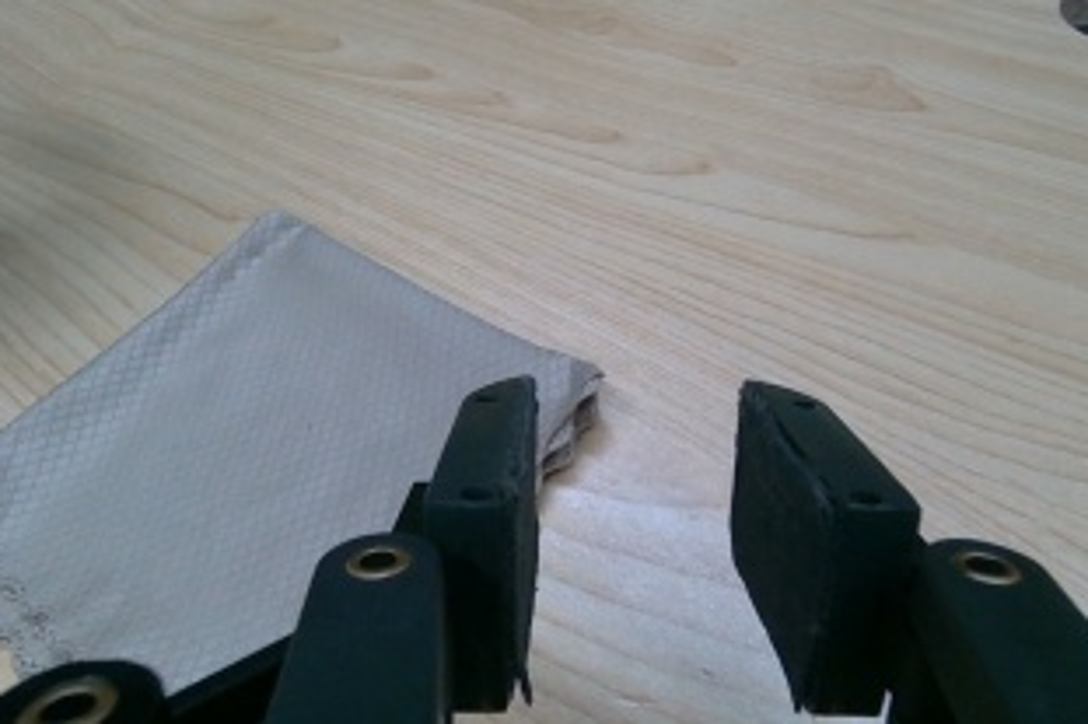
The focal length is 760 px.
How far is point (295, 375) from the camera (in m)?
0.20
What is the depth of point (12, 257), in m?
0.24
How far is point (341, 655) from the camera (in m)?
0.06
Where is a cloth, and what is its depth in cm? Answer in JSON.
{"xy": [131, 529], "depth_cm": 17.7}
